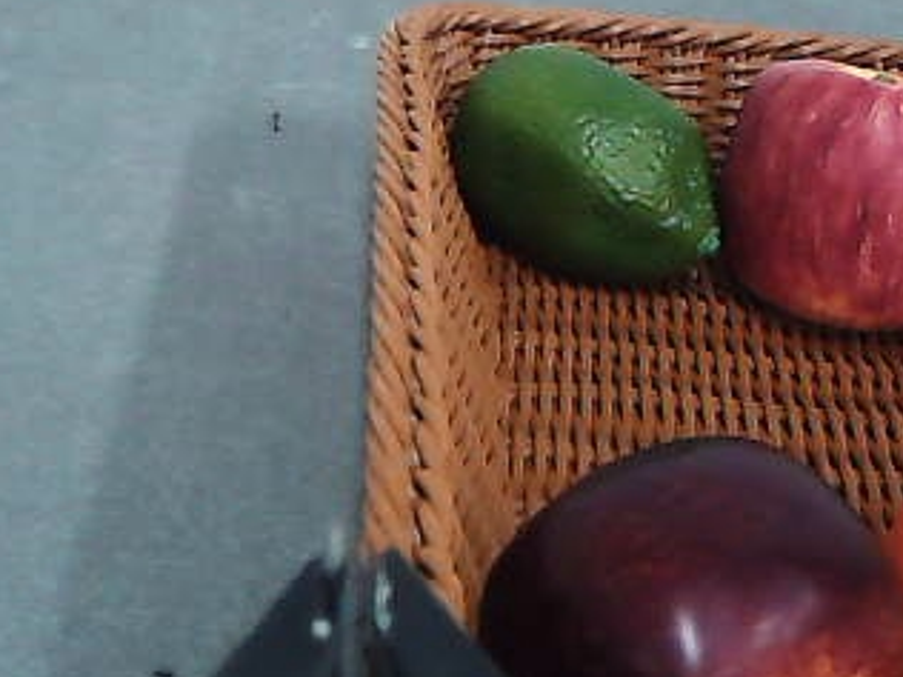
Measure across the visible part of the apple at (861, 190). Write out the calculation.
Real size ≈ 6.6 cm
Opposite edges: (842, 327), (878, 72)
Size in the image = √((878 − 842)² + (327 − 72)²) = 258 px
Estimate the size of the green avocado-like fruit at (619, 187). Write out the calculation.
Real size ≈ 8.0 cm
Opposite edges: (461, 108), (719, 237)
Size in the image = √((719 − 461)² + (237 − 108)²) = 288 px
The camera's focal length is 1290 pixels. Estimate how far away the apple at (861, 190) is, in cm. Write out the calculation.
Depth = focal length × real size / size in the image = 1290 × 6.6 / 258 = 33.0 cm
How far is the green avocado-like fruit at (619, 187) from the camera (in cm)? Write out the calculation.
Depth = focal length × real size / size in the image = 1290 × 8.0 / 288 = 35.8 cm
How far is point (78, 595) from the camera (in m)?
0.274
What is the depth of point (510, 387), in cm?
32.9
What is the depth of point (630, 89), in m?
0.358
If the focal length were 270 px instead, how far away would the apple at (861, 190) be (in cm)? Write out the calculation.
Depth = focal length × real size / size in the image = 270 × 6.6 / 258 = 6.9 cm
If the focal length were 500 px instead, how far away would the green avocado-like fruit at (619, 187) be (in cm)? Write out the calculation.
Depth = focal length × real size / size in the image = 500 × 8.0 / 288 = 13.9 cm
